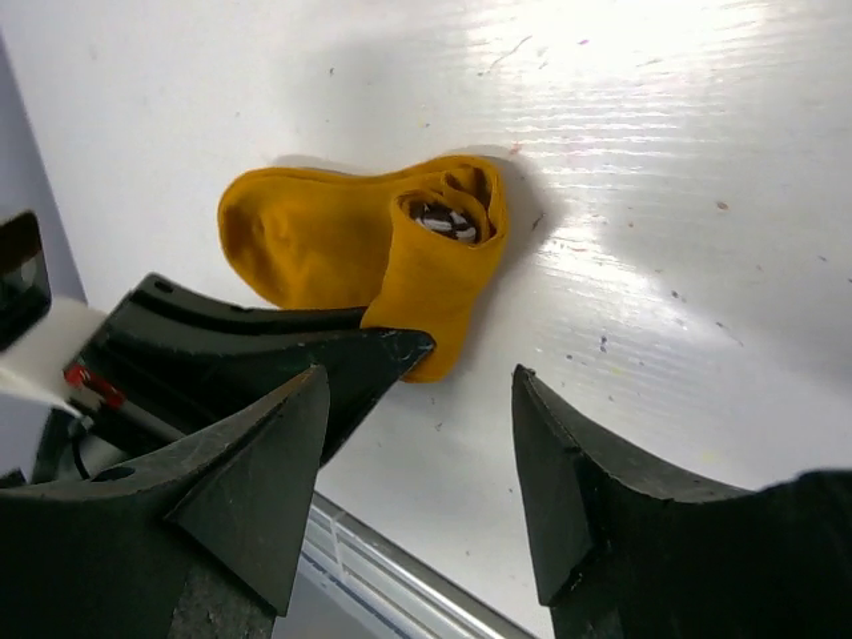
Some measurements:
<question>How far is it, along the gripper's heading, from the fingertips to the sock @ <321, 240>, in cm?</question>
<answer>11.2 cm</answer>
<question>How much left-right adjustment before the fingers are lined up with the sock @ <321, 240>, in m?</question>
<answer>0.052 m left</answer>
